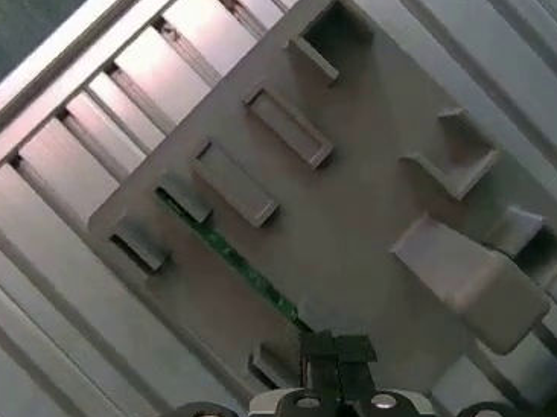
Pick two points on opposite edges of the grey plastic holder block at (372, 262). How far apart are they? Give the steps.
Real size ~ 21.8 cm
Edge pixels: (203, 101), (465, 352)
Size in the image = sqrt((465 - 203)**2 + (352 - 101)**2) = 363 px
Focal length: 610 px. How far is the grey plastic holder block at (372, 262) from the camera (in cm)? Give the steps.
Depth = focal length * real size / size in the image = 610 * 21.8 / 363 = 36.6 cm
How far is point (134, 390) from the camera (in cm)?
36.1
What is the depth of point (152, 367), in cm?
36.1
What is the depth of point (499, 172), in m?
0.359
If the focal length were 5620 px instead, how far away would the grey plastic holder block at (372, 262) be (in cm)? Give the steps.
Depth = focal length * real size / size in the image = 5620 * 21.8 / 363 = 337.5 cm
